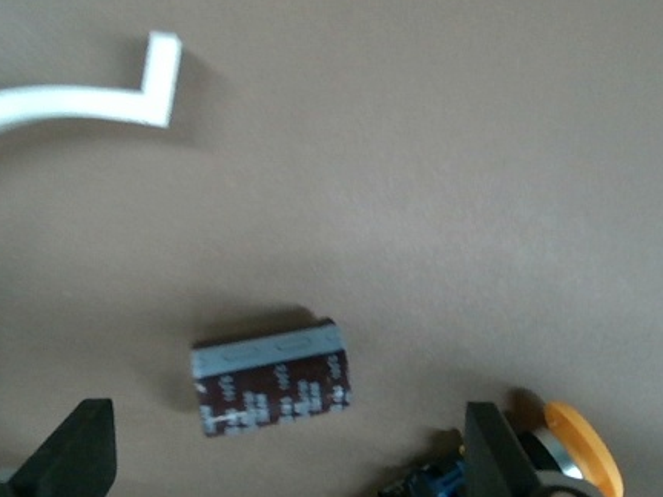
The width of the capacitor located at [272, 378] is 2.7 cm.
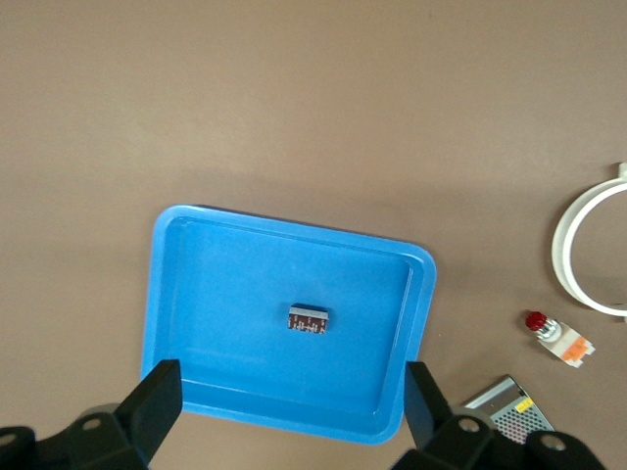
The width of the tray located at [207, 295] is 33.6 cm.
